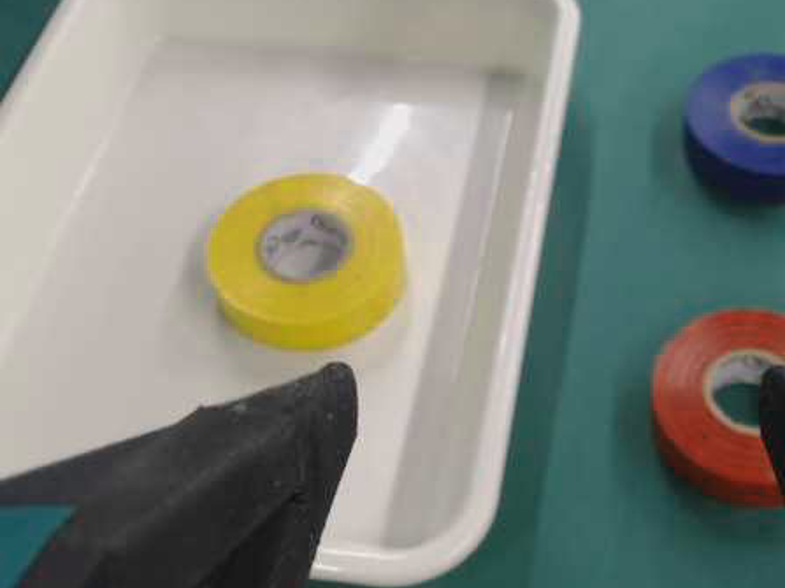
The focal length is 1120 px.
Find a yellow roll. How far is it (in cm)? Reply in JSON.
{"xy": [378, 250], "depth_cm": 42.7}
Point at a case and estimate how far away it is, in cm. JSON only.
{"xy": [143, 164], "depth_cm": 48.5}
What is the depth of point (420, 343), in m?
0.432
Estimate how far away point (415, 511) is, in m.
0.392
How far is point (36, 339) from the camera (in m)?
0.431
